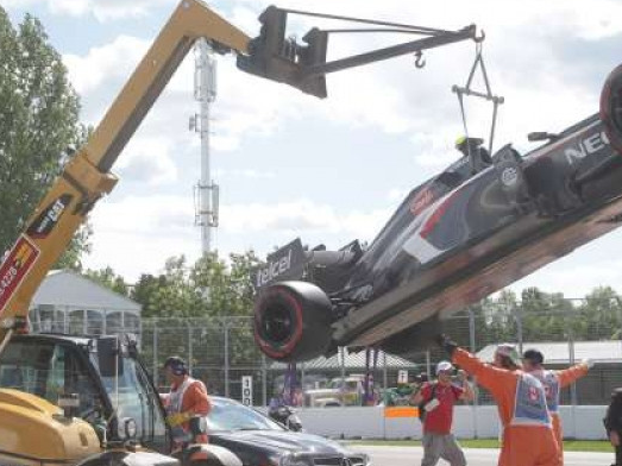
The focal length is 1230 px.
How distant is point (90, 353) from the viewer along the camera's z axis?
35.6 ft

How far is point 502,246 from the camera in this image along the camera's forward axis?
10526 mm

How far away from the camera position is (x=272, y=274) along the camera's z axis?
11.9 meters

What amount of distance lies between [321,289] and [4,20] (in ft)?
164

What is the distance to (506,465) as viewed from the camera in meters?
10.5

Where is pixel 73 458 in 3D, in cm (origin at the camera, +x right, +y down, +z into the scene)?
(-201, 191, 1027)

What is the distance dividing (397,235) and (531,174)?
1.63 m

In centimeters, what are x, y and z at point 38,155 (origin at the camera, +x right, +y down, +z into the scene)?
(-1284, -369, 5725)

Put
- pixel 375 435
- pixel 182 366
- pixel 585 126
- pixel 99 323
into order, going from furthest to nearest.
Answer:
pixel 99 323, pixel 375 435, pixel 182 366, pixel 585 126

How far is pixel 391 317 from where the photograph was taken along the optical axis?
11.3m

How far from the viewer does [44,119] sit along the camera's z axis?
58.1 metres

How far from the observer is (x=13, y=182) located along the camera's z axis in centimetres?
5626

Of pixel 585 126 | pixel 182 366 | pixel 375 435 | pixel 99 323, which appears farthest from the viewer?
pixel 99 323

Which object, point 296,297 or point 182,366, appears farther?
point 182,366

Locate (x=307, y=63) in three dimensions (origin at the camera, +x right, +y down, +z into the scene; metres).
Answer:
(-0.03, -1.48, 10.78)

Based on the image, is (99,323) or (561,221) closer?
(561,221)

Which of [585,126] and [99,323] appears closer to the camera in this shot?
[585,126]

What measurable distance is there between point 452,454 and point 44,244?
6.57 m

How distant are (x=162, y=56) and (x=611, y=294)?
66.0ft

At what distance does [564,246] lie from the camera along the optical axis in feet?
35.1

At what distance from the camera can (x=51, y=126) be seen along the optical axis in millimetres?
58116

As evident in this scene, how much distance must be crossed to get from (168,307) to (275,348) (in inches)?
2491

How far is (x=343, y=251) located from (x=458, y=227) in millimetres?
1675
